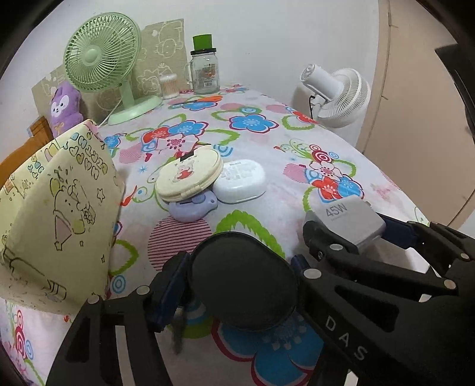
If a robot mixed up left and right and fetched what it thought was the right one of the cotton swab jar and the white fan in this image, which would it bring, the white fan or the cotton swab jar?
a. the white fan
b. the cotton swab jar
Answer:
b
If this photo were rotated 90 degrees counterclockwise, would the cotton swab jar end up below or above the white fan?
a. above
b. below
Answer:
b
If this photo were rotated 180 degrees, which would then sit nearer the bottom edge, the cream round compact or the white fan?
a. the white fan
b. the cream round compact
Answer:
a
